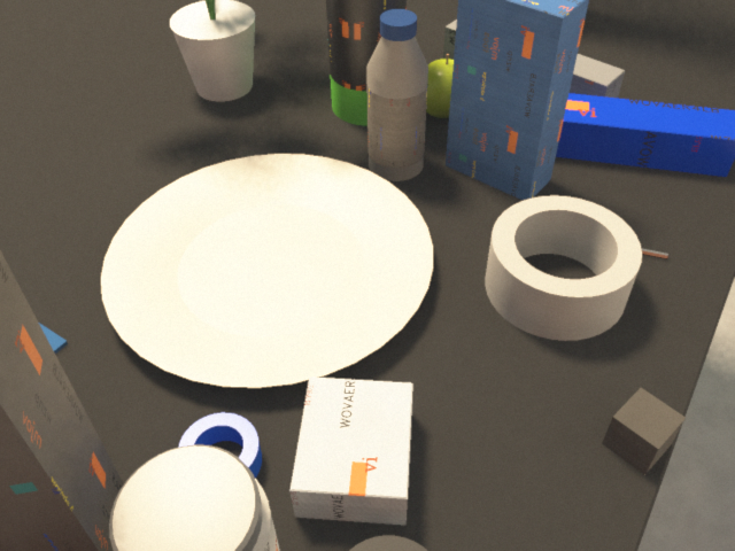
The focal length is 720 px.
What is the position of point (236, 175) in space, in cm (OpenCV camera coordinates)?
(-12.0, -9.2, 65.7)

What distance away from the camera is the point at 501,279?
534 mm

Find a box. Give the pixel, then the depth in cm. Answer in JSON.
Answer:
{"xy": [648, 134], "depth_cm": 65.4}

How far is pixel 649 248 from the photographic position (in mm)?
604

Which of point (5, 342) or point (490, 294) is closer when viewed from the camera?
point (5, 342)

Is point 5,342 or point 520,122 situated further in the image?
point 520,122

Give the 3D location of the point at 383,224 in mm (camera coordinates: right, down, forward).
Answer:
(13, -43, 612)

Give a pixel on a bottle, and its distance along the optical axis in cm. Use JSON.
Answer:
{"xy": [396, 99], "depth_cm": 60.8}

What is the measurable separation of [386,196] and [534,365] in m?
0.20

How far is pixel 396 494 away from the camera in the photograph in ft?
1.36

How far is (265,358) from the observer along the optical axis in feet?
1.69

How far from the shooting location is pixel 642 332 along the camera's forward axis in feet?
1.77

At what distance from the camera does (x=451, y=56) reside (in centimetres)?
79.7

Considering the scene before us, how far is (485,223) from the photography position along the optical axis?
62.8 centimetres

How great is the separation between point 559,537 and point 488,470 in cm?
5.9

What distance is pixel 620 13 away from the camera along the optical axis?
896 millimetres

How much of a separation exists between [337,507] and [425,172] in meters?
0.35

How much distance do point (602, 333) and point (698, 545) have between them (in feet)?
3.32

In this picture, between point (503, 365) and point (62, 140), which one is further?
point (62, 140)

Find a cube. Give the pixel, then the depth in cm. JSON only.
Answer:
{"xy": [642, 431], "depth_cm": 44.5}
